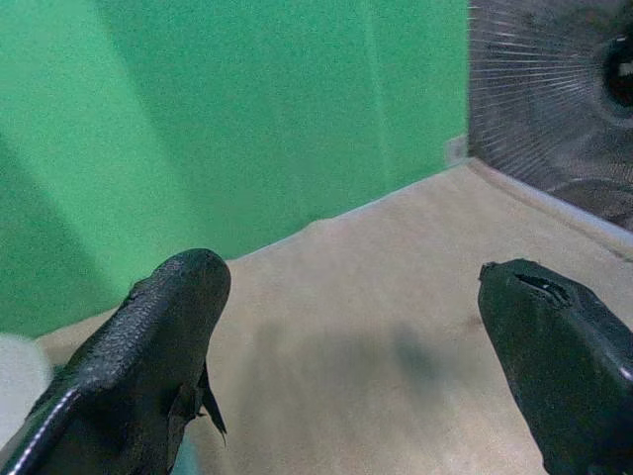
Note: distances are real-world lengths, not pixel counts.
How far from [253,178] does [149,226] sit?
9.0cm

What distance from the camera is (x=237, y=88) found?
0.29 metres

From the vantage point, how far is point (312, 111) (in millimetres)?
318

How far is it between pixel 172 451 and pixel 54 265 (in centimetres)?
29.6

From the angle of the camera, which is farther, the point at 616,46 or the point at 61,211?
the point at 616,46

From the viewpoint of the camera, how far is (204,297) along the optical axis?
0.09 m

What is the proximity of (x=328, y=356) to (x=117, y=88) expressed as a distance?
0.730 ft

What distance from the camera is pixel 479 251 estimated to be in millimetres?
302

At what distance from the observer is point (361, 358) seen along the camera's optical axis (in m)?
0.25

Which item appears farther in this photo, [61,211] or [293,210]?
[293,210]

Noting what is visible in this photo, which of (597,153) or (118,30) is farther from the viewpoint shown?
(597,153)

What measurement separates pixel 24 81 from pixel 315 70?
0.620ft

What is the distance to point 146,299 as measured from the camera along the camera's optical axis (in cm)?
7.1

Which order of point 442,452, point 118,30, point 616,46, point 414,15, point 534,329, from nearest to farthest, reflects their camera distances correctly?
1. point 534,329
2. point 442,452
3. point 118,30
4. point 414,15
5. point 616,46

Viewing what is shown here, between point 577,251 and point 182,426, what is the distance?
0.954ft

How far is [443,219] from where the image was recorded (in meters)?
0.34

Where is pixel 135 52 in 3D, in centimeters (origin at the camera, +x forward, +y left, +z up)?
(25.8, 11.9, 12.0)

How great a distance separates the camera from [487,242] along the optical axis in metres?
0.31

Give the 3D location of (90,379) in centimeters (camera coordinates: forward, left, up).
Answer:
(5.7, 3.2, -2.0)

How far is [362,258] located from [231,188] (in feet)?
0.39

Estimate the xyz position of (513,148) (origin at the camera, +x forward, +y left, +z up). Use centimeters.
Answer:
(51.2, -24.7, 11.5)

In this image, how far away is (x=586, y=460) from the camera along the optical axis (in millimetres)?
66

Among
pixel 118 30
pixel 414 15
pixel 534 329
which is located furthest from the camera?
pixel 414 15
